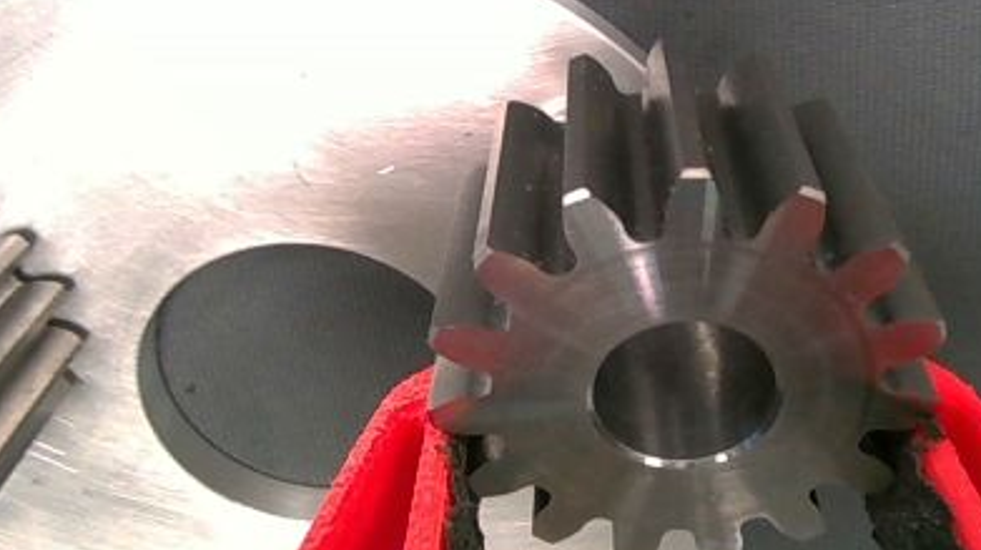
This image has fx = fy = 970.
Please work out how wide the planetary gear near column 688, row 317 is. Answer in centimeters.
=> about 4.0 centimeters
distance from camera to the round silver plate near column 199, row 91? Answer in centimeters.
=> about 12.0 centimeters
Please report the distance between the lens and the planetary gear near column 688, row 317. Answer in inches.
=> about 3.0 inches
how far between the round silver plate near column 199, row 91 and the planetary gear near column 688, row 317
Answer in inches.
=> about 2.9 inches
